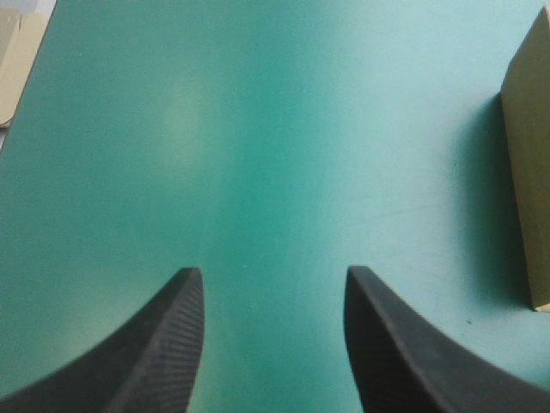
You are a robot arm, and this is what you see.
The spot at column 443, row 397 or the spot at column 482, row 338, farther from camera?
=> spot at column 482, row 338
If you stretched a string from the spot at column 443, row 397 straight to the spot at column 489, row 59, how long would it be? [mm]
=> 354
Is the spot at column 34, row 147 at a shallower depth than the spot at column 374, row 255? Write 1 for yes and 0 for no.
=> 0
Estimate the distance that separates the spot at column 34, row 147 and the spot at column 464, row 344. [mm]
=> 364
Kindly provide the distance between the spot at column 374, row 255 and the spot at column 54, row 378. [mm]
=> 266
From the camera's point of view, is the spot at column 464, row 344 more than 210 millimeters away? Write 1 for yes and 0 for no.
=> 1
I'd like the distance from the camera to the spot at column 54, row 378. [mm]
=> 68
